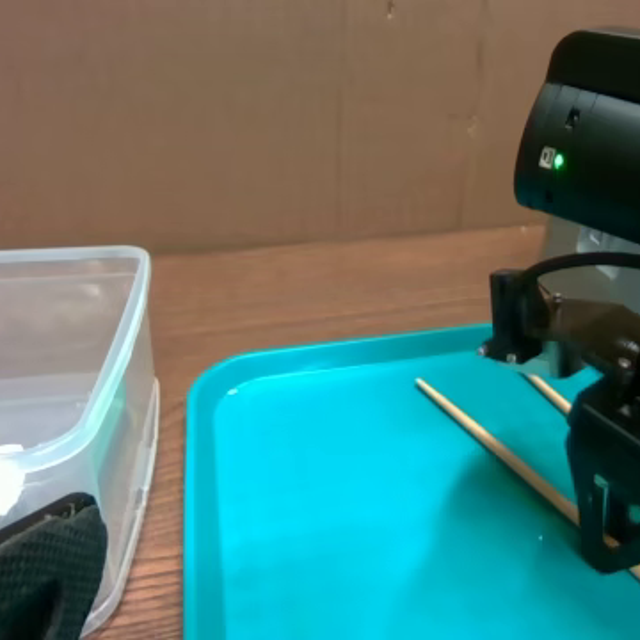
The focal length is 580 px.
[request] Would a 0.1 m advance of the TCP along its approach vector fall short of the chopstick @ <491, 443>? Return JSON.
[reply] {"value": true}
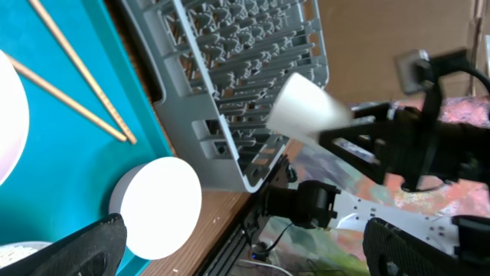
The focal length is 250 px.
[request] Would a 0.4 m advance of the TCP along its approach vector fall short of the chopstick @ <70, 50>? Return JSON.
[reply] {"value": false}
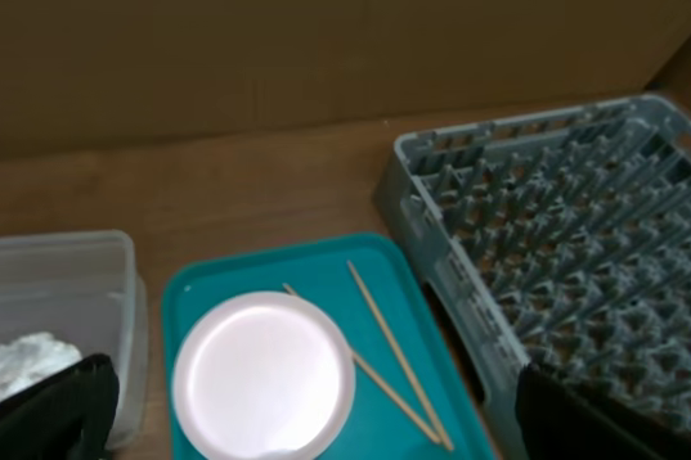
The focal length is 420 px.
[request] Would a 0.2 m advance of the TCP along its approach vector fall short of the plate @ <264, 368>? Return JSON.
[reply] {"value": true}
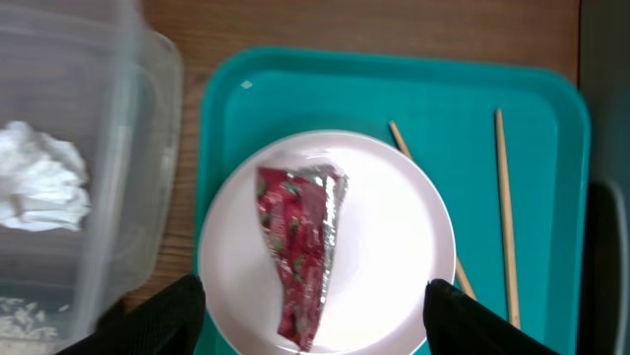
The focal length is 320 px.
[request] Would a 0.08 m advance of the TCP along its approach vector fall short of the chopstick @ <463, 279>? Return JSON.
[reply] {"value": true}
